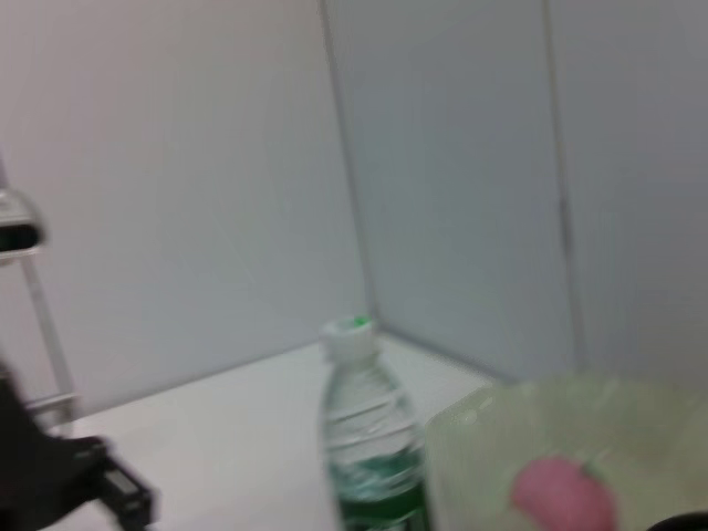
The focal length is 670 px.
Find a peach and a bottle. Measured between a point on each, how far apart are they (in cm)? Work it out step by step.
Peach: pixel (559, 493), depth ≈ 40.2 cm
Bottle: pixel (365, 433), depth ≈ 37.3 cm
Offset across the image ≈ 12.3 cm
Depth offset = 40.2 - 37.3 = 2.9 cm
Total distance = sqrt(offset across the image^2 + depth offset^2) = sqrt(12.3^2 + 2.9^2) = 12.6 cm
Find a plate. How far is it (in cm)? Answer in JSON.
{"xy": [498, 433], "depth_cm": 53.5}
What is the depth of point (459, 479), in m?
0.470
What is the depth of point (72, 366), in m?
0.781
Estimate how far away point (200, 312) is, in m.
0.837
